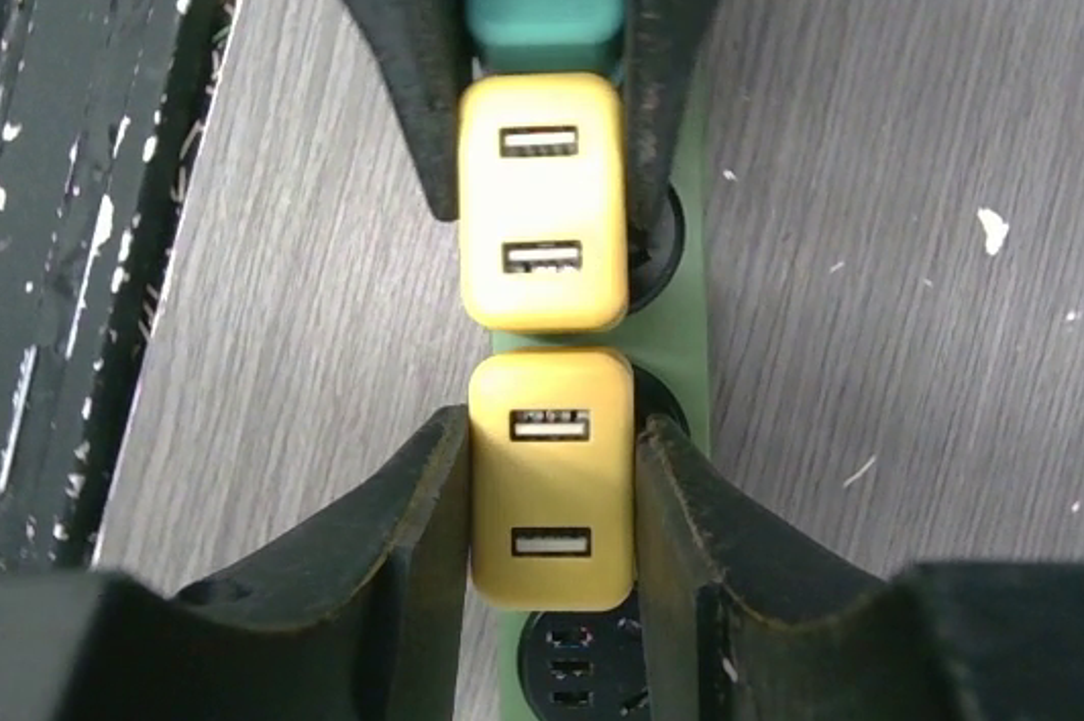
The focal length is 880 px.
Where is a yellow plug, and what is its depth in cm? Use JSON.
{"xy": [551, 396], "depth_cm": 13.5}
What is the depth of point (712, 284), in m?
0.209
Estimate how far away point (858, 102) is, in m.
0.207
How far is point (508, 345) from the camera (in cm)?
16.6
